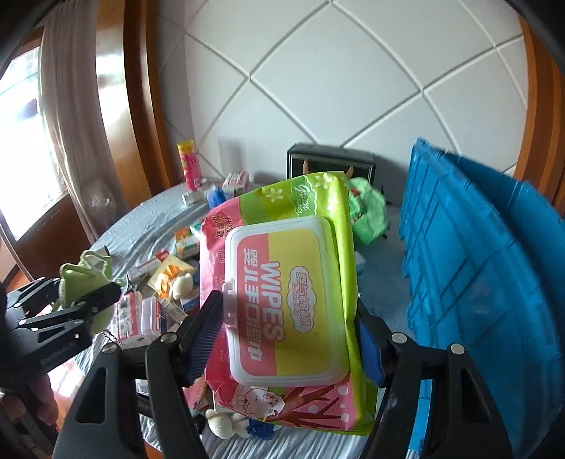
Give me the depth of point 203,255. -> Its depth is about 136 millimeters.
Please determine whether point 412,325 is closer to the camera than the wipes pack located at 282,299. (Use "can't see it" if it's out of view.) -> No
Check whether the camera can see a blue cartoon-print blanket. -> No
Estimate the distance from the camera to point 392,105. -> I'd say 540 millimeters.
